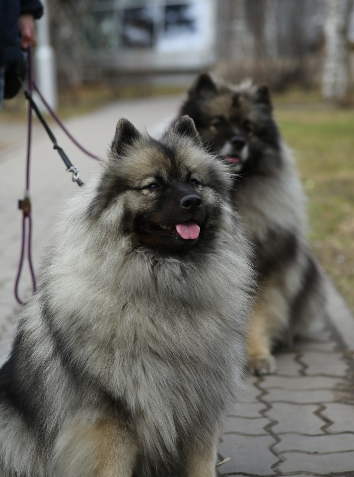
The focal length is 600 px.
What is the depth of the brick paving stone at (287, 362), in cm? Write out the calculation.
Edges: (277, 367), (302, 367)
True size ≈ 19.0 cm
Size in the image = 302 - 277 = 25 px
Depth = focal length * true size / size in the image = 600 * 19.0 / 25 = 456.0 cm
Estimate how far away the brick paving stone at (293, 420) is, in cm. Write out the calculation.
Edges: (268, 417), (322, 419)
True size ≈ 33.2 cm
Size in the image = sqrt((322 - 268)^2 + (419 - 417)^2) = 54 px
Depth = focal length * true size / size in the image = 600 * 33.2 / 54 = 368.9 cm
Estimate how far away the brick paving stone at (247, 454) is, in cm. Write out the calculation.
Edges: (220, 454), (274, 454)
True size ≈ 29.4 cm
Size in the image = 274 - 220 = 54 px
Depth = focal length * true size / size in the image = 600 * 29.4 / 54 = 326.7 cm
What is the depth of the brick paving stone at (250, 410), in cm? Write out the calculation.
Edges: (234, 407), (266, 407)
True size ≈ 19.9 cm
Size in the image = 266 - 234 = 32 px
Depth = focal length * true size / size in the image = 600 * 19.9 / 32 = 373.1 cm
